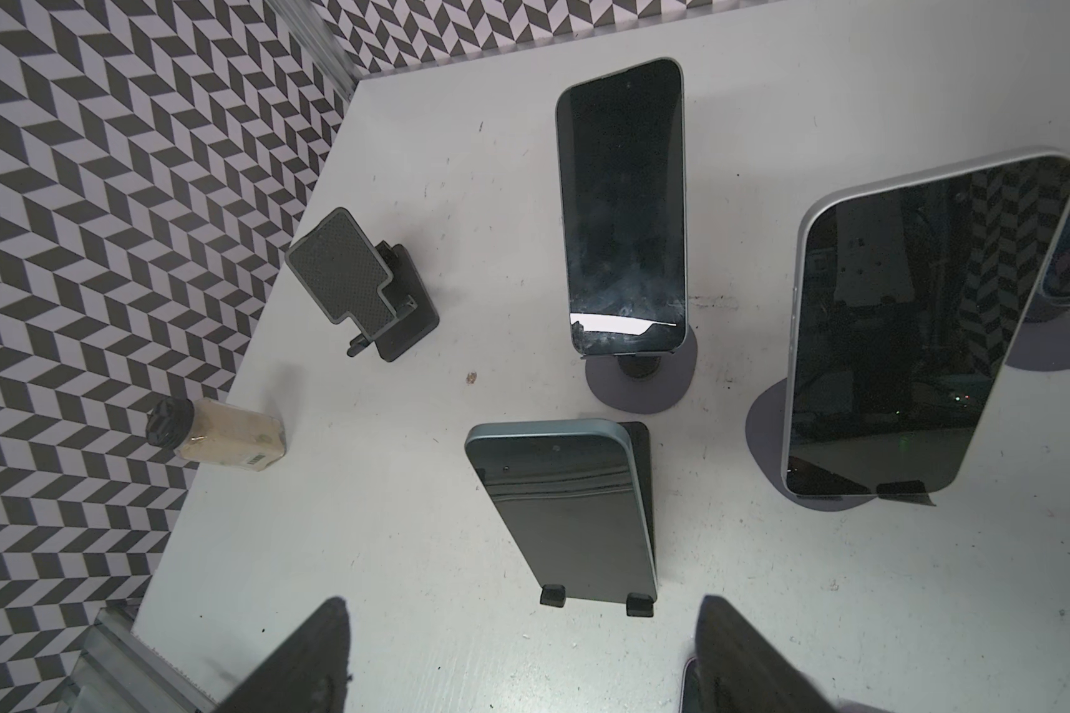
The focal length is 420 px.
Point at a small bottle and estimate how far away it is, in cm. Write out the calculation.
Location: (222, 433)
Opposite edges: (211, 464), (220, 403)
Size in pixels = sqrt((220 - 211)**2 + (464 - 403)**2) = 62 px
Real size ~ 5.4 cm
Distance = focal length * real size / size in pixels = 420 * 5.4 / 62 = 36.6 cm
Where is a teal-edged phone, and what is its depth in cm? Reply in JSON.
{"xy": [565, 505], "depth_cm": 19.3}
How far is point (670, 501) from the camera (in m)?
0.285
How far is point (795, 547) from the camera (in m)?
0.252
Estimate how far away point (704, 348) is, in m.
0.305
